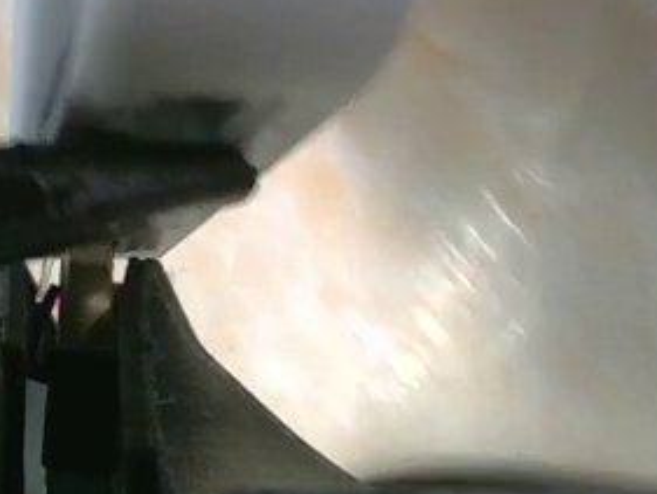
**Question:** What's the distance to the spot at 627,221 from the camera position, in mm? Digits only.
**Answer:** 137

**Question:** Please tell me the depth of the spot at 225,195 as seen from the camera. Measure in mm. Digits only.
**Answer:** 87

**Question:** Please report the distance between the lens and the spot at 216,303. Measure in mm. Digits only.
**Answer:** 230

